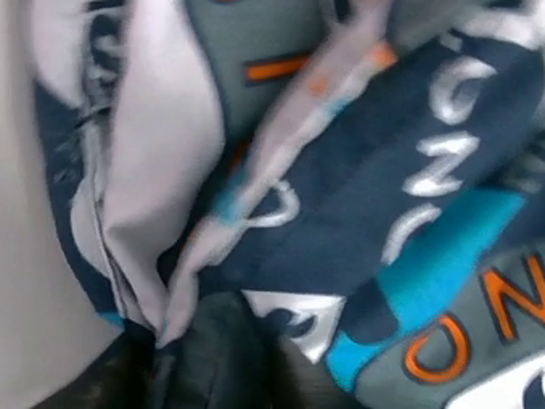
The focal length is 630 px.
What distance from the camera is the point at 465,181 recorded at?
5.64 inches

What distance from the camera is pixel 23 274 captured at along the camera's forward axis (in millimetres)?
124

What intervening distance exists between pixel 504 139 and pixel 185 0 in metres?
0.074

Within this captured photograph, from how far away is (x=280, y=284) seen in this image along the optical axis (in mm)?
123

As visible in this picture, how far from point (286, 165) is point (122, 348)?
51 millimetres

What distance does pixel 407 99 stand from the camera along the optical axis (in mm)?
128

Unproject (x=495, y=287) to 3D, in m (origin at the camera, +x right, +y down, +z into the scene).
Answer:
(0.060, 0.023, 0.173)

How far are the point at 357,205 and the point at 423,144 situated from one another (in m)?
0.018

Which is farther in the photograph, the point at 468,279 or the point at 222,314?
the point at 468,279

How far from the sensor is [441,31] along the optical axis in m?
0.129

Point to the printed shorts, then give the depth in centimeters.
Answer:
[460, 202], 15.5 centimeters

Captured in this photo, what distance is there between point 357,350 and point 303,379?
0.048 m

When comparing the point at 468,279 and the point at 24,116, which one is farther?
the point at 468,279

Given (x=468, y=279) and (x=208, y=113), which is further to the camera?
(x=468, y=279)

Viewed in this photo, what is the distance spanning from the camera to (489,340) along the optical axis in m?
0.173

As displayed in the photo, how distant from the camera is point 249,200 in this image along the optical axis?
12.1cm

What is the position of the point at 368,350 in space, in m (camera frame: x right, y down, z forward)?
(0.024, 0.036, 0.154)

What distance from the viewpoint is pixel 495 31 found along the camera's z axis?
130 mm
